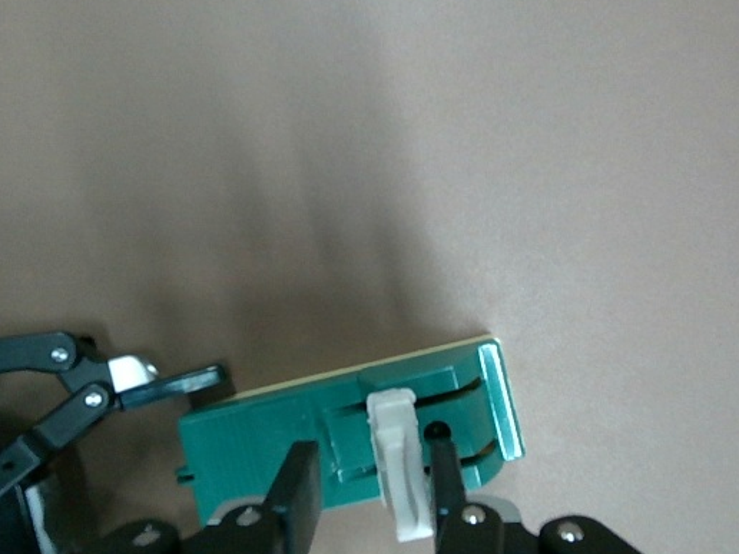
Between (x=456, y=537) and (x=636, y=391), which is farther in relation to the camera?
(x=636, y=391)

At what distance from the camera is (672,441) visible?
215mm

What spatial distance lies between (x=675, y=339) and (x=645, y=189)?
62mm

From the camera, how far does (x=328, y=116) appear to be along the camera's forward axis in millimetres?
226

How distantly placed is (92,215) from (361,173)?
0.111 m

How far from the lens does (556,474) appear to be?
0.218m

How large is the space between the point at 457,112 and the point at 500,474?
0.483 ft

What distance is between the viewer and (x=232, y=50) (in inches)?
9.00

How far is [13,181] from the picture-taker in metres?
0.234

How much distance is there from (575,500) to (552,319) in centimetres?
7.4

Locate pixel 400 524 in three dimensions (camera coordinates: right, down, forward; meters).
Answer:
(0.009, 0.069, 0.153)

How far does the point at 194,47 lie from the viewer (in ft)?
0.753

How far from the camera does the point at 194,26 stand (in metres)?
0.230

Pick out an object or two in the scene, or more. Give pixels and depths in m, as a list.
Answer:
- load switch (272,440): 0.196 m

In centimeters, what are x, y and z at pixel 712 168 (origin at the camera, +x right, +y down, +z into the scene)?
(13.9, -4.4, 21.5)

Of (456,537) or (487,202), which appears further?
(487,202)

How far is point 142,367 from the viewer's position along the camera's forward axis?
20.6cm
